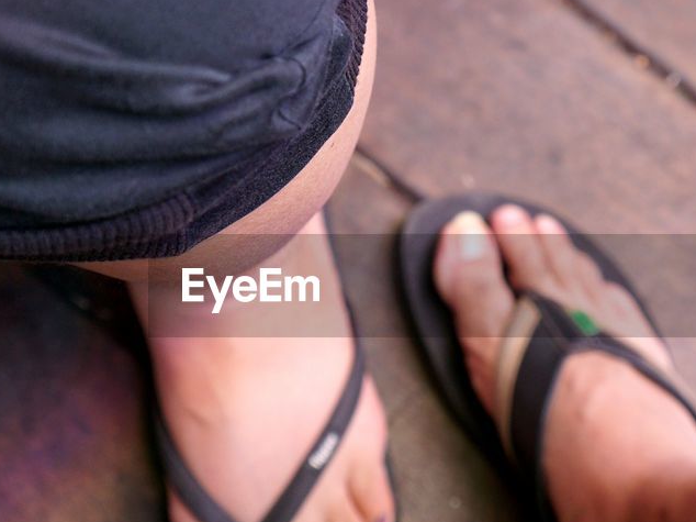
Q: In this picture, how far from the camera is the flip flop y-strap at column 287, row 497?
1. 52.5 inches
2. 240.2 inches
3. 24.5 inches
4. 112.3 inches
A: 3.
